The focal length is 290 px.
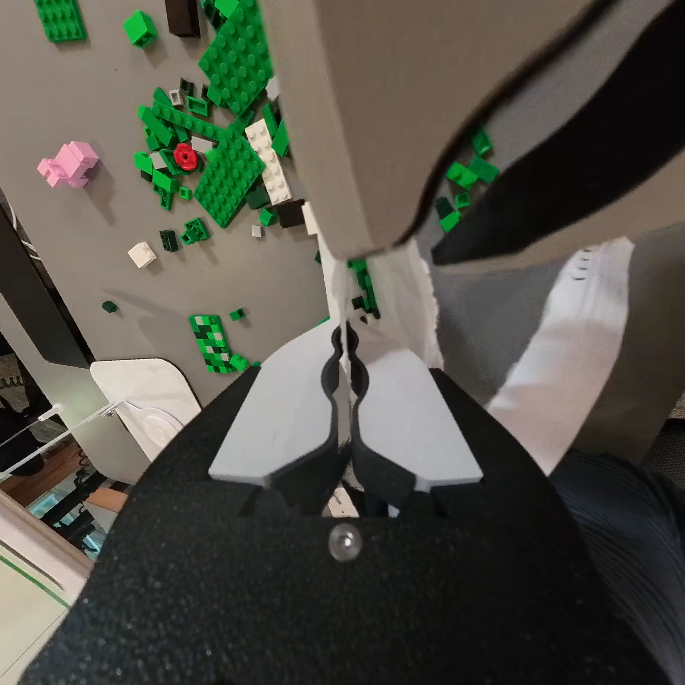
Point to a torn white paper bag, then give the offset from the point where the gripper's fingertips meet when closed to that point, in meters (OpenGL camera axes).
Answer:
(402, 296), offset (0.022, 0.008, 0.033)

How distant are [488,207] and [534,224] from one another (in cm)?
1.1

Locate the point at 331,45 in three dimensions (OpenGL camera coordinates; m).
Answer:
(-0.001, 0.024, -0.023)

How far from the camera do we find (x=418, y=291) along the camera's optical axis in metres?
0.103

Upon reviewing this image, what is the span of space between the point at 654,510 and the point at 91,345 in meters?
0.562

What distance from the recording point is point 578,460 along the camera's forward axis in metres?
0.225

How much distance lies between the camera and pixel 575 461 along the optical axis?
0.226m

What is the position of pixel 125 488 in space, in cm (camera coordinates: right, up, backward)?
(-45.2, -30.4, -59.7)

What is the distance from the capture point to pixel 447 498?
0.198 feet

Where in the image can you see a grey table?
[92,222]

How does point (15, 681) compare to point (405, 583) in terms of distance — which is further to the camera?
point (15, 681)

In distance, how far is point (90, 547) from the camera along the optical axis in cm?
271.4

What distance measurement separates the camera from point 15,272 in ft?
1.121

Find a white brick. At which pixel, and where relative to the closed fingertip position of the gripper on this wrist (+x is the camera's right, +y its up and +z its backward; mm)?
(141, 255), offset (-185, 71, -119)

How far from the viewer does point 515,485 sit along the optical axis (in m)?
0.062

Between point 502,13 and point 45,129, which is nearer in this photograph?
point 502,13

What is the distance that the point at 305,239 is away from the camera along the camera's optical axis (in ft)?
0.716

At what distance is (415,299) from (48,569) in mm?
385

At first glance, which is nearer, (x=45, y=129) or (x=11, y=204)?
(x=45, y=129)

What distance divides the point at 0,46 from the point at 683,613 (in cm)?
58.7
